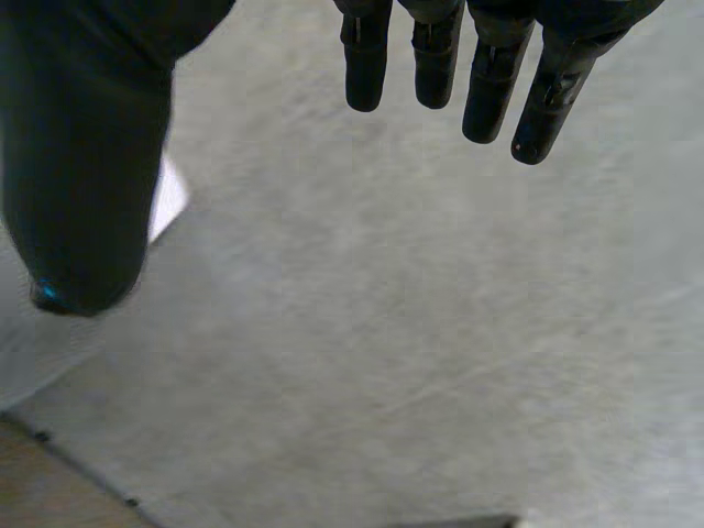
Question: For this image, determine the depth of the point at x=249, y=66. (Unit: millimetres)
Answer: ~557 millimetres.

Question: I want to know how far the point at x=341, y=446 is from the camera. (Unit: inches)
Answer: ~34.8 inches.

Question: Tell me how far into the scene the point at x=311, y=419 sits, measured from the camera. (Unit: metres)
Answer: ~0.854 metres.

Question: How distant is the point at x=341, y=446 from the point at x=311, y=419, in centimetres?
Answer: ~9.2 centimetres.

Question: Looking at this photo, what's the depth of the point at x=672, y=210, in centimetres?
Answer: ~59.6 centimetres.

